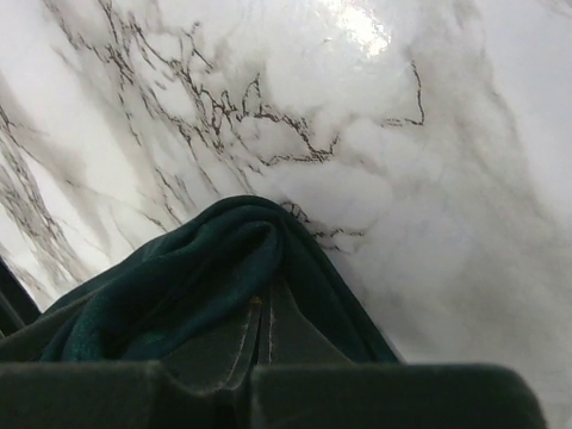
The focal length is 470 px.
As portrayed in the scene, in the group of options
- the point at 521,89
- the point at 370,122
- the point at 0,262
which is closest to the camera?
the point at 521,89

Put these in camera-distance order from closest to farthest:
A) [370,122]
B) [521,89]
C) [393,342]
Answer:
[521,89] → [370,122] → [393,342]

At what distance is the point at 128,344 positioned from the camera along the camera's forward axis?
0.317 feet

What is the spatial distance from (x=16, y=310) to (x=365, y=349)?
246 mm

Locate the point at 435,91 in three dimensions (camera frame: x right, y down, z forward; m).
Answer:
(0.034, -0.028, 0.106)

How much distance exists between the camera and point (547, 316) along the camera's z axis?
111 millimetres

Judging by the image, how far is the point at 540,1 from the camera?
8.9cm

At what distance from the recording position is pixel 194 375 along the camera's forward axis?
7.1 cm

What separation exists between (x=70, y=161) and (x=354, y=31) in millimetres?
139

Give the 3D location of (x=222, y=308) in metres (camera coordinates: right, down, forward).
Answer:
(-0.015, 0.021, 0.107)

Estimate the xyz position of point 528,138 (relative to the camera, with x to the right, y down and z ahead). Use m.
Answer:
(0.051, -0.016, 0.099)

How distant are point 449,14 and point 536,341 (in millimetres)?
80

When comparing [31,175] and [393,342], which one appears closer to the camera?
[393,342]

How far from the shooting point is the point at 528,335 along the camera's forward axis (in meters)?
0.12

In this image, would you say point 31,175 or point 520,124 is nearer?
point 520,124

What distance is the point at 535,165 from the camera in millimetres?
100

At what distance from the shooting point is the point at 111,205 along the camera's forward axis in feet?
0.63

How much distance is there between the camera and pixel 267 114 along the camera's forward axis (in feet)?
0.44

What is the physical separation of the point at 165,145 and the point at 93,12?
0.05m

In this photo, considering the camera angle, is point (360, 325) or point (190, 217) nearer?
point (360, 325)

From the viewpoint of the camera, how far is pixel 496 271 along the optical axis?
0.373ft

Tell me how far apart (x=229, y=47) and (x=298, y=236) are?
0.06m

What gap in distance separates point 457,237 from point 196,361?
71 mm
